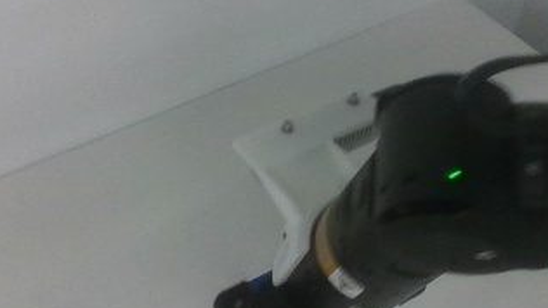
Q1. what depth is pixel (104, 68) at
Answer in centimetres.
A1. 73.5 cm

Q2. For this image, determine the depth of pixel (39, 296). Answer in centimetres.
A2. 66.1 cm

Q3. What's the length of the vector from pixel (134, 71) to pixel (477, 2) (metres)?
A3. 0.466 m

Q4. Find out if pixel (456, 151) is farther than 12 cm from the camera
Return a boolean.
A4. true

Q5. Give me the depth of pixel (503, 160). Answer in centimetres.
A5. 25.9 cm

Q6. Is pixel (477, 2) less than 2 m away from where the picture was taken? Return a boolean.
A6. true

